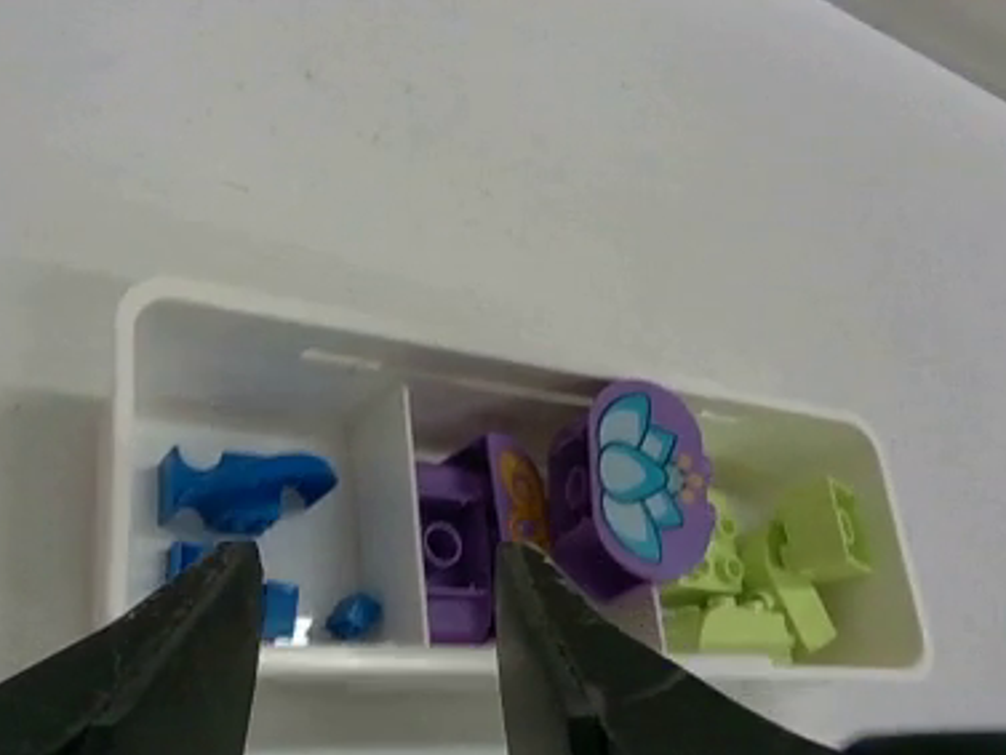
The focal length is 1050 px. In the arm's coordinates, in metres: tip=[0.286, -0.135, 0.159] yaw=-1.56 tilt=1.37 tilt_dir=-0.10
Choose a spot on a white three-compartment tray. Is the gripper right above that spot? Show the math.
White three-compartment tray: at (228, 369)
Spot straight below the gripper: (124, 746)
Error right in the image ≈ 0.008 m
Error up in the image ≈ 0.098 m
Image right, in the arm's axes = (cos(yaw), sin(yaw)) = (cos(-1.56), sin(-1.56)) = (0.011, -1.000)
Image up, in the arm's axes = (-sin(yaw), cos(yaw)) = (1.000, 0.011)
Move = error right × image right + error up × image up = 0.008 × (0.011, -1.000) + 0.098 × (1.000, 0.011) = (0.098, -0.007) m
New position = tip + move = (0.286, -0.135) + (0.098, -0.007) = (0.384, -0.142) m
Distance to move = √(0.098² + (-0.007)²) = 0.098 m
Lined up (within 0.02 m)? 0.098 ≥ 0.02, so no
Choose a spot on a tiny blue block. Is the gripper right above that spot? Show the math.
Tiny blue block: at (358, 609)
Spot straight below the gripper: (124, 746)
Error right in the image ≈ 0.057 m
Error up in the image ≈ 0.040 m
Image right, in the arm's axes = (cos(yaw), sin(yaw)) = (cos(-1.56), sin(-1.56)) = (0.011, -1.000)
Image up, in the arm's axes = (-sin(yaw), cos(yaw)) = (1.000, 0.011)
Move = error right × image right + error up × image up = 0.057 × (0.011, -1.000) + 0.040 × (1.000, 0.011) = (0.041, -0.057) m
New position = tip + move = (0.286, -0.135) + (0.041, -0.057) = (0.327, -0.192) m
Distance to move = √(0.041² + (-0.057)²) = 0.070 m
Lined up (within 0.02 m)? 0.070 ≥ 0.02, so no
